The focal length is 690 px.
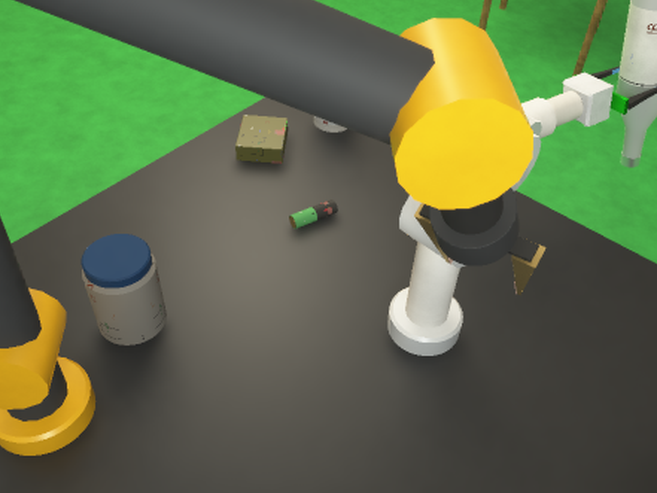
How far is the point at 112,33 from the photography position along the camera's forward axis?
0.396 metres

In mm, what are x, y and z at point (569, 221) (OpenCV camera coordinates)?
(368, -39, 1029)

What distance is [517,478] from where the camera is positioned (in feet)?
2.413

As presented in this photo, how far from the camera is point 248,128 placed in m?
1.109

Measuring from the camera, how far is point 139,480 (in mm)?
724

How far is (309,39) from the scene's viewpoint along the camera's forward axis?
1.259 feet

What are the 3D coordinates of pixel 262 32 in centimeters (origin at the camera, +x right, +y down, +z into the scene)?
(-3.5, -11.7, 38.1)

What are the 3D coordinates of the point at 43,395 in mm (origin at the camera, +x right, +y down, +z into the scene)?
(-271, 143, 675)

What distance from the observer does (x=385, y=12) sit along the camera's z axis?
9.093 ft

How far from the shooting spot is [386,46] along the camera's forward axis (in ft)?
1.289

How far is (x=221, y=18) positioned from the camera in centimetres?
37.8

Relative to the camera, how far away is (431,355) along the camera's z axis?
84.0 centimetres
